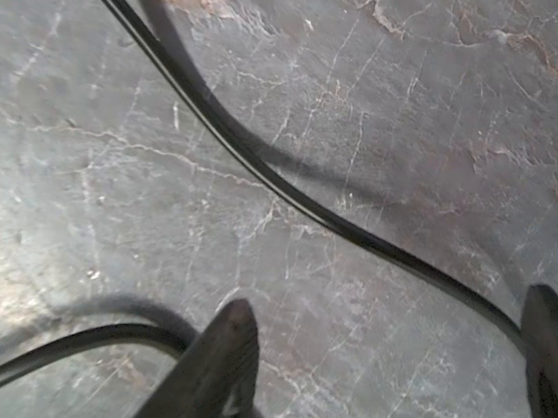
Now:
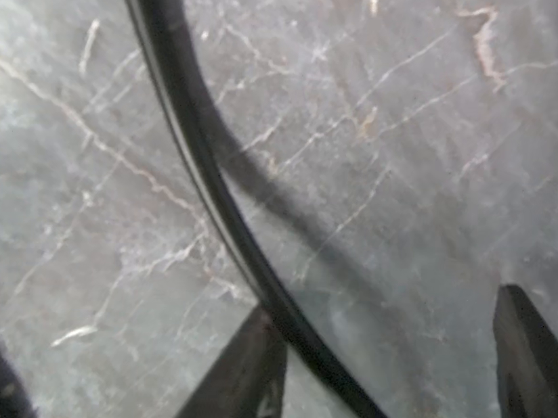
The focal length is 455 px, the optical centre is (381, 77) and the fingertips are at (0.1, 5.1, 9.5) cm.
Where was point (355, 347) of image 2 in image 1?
[400, 238]
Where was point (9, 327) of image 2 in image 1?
[190, 305]
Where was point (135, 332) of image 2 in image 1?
[262, 281]
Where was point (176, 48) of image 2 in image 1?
[206, 100]
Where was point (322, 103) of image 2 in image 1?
[307, 91]
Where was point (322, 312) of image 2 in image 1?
[368, 222]
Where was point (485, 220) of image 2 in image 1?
[439, 118]
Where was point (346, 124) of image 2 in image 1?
[326, 97]
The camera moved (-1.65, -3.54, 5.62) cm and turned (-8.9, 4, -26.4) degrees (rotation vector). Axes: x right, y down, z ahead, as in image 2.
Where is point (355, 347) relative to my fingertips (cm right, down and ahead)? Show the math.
In image 1: (400, 238)
Lens distortion: small
Corrected for the turn = (400, 238) rotated by (8.9, -4, 26.4) degrees = (314, 150)
Disparity in y = 150 - 347 = -197 px
Pixels from centre = 150 - 77 = 73 px
Depth = (focal length × move down - pixels from centre × move ahead) / disparity = (455 × (-3.54) - 73 × 5.62) / (-197) = (-1610.7 - 410.26) / (-197) = -2020.96 / (-197) = 10.3 cm
Right of the camera ≈ -0.6 cm
Down from the camera ≈ 5.7 cm
Offset = (right, down, depth) - fingertips = (-0.6, 5.7, 10.3) - (0.1, 5.1, 9.5) = (-0.7, 0.6, 0.8) cm
Between the fingers? yes
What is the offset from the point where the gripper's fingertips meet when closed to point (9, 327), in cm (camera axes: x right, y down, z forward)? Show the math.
In image 1: (190, 305)
Lens distortion: small
Corrected for the turn = (190, 305) rotated by (8.9, -4, 26.4) degrees = (96, 120)
Disparity in y = 120 - 327 = -207 px
Pixels from centre = 120 - 77 = 43 px
Depth = (focal length × move down - pixels from centre × move ahead) / disparity = (455 × (-3.54) - 43 × 5.62) / (-207) = (-1610.7 - 241.66) / (-207) = -1852.36 / (-207) = 8.9 cm
Right of the camera ≈ -7.3 cm
Down from the camera ≈ 4.6 cm
Offset = (right, down, depth) - fingertips = (-7.3, 4.6, 8.9) - (0.1, 5.1, 9.5) = (-7.4, -0.5, -0.6) cm
Between the fingers? no
